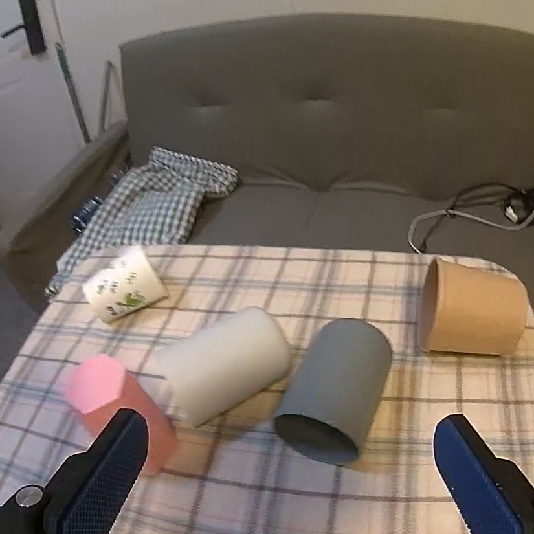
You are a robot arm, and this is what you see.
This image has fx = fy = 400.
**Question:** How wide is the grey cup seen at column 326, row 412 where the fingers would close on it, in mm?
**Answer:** Close to 65 mm.

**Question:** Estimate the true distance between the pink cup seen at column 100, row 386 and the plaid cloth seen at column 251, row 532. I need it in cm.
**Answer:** Just about 15.5 cm.

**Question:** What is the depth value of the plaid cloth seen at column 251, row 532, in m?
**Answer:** It's about 0.264 m away.

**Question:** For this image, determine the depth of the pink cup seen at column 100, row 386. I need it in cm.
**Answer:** Estimated at 25.4 cm.

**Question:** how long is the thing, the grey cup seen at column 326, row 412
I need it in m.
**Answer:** Approximately 0.119 m.

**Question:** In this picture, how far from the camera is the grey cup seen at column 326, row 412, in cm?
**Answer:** Roughly 26.0 cm.

